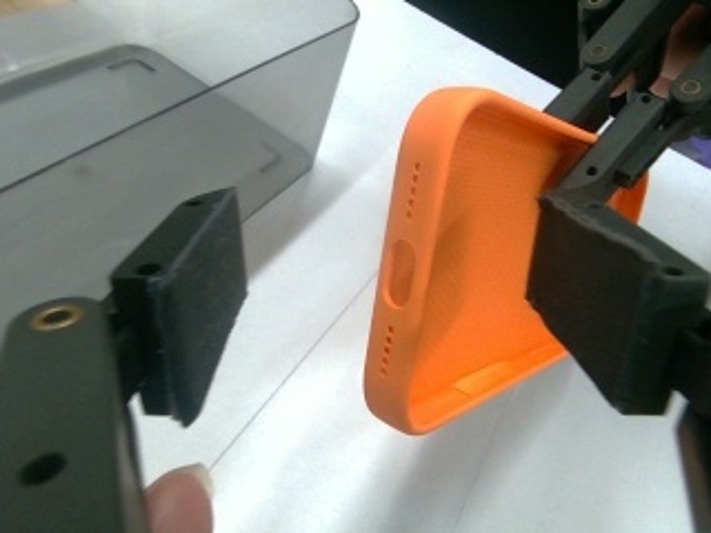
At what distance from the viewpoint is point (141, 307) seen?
0.251 ft

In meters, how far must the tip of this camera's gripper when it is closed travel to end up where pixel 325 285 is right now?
0.15

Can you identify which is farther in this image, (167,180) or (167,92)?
(167,92)

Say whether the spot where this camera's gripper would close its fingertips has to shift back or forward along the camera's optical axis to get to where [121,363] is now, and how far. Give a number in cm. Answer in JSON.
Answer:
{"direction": "back", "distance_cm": 3.4}

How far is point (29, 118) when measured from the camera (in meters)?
0.27

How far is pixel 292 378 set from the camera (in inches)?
8.51

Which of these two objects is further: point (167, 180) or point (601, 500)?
point (601, 500)

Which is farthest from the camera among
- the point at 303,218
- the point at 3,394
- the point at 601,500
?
the point at 303,218

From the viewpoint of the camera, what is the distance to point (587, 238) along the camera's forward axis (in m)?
0.09

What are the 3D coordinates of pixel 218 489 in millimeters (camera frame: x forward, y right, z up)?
(181, -51, -84)

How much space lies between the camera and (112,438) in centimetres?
5.2

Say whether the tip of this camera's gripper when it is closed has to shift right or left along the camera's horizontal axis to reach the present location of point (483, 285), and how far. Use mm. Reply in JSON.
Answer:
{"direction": "right", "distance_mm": 34}

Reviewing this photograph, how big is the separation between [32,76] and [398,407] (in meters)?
0.30

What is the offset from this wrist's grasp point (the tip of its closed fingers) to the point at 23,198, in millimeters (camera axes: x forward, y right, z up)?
(18, -92, 13)

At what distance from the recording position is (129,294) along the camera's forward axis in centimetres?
7.6

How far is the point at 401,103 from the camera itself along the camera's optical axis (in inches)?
15.05

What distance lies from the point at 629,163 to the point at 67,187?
0.545 feet

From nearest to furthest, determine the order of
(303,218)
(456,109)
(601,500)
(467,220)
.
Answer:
(456,109)
(467,220)
(601,500)
(303,218)

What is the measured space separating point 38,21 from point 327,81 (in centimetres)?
22.2

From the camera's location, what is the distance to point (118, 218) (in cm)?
16.7

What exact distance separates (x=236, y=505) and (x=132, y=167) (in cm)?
12.7

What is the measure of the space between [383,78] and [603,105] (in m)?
0.27

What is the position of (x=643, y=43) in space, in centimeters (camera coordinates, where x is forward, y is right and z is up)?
(16.2, 9.7, 7.6)

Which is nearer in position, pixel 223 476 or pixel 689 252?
pixel 223 476

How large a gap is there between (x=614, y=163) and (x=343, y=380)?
142 millimetres

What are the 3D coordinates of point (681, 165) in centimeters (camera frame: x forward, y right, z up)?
(43.8, 29.8, 9.2)

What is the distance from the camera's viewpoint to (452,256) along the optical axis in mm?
131
